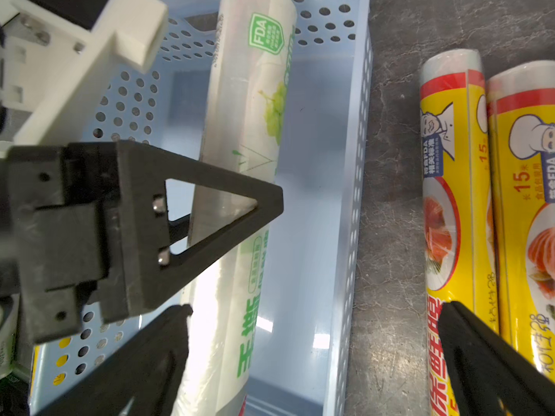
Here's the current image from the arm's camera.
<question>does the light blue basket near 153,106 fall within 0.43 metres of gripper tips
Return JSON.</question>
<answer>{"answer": true}</answer>
